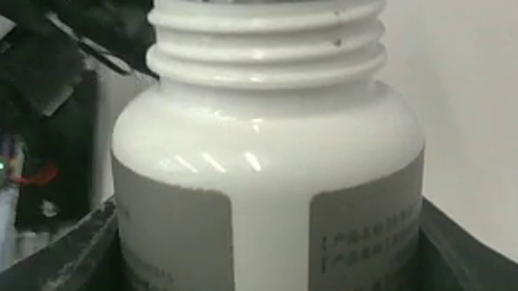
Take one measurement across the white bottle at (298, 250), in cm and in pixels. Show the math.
Actual span ≈ 4.5 cm
Opposite edges: (125, 250), (415, 250)
Span in pixels = 415 - 125 = 290 px
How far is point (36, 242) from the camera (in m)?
0.613
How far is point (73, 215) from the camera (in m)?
0.619
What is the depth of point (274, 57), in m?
0.090
